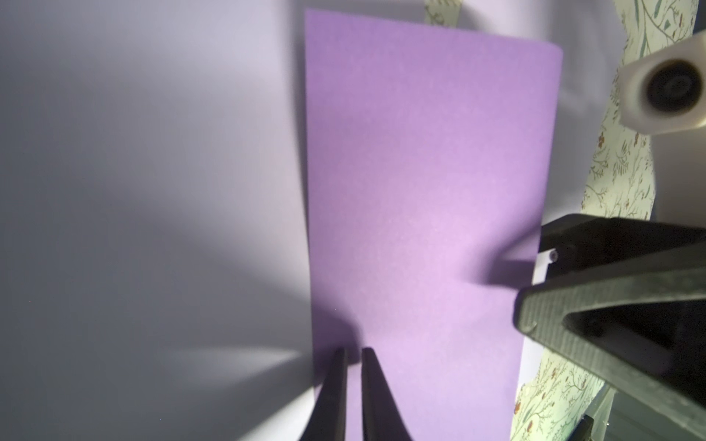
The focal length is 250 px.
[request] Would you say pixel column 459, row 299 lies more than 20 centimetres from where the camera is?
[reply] no
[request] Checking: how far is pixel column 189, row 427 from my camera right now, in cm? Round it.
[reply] 7 centimetres
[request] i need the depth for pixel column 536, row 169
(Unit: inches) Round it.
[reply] 4 inches
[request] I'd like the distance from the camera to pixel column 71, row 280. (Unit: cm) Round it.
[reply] 5 centimetres
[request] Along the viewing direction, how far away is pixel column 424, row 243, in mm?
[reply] 91 millimetres
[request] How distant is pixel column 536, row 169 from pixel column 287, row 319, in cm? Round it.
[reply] 11 centimetres
